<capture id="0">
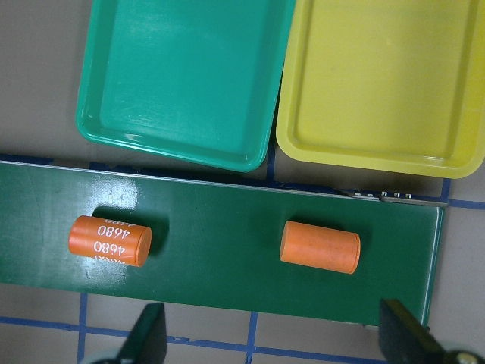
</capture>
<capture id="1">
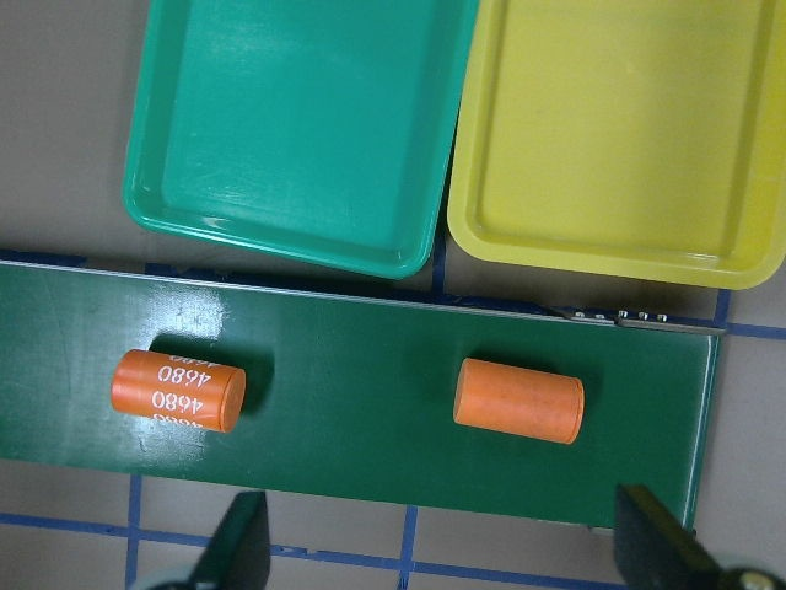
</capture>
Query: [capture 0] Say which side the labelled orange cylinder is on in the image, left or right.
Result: right
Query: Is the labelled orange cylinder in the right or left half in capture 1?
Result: right
